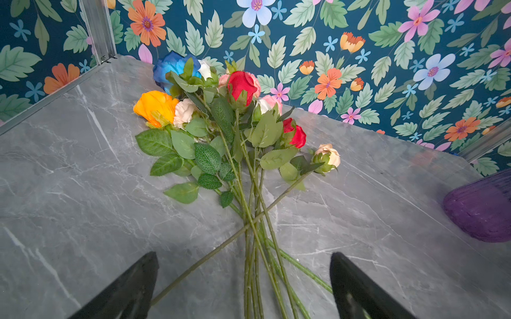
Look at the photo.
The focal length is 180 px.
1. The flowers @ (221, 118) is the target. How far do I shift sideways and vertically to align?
3.9 centimetres left and 1.8 centimetres up, roughly.
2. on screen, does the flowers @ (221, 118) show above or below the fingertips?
In the photo, the flowers @ (221, 118) is above the fingertips.
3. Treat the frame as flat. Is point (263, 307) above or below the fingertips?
Point (263, 307) appears below the fingertips in the frame.
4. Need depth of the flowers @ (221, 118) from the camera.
Close to 27.5 centimetres.
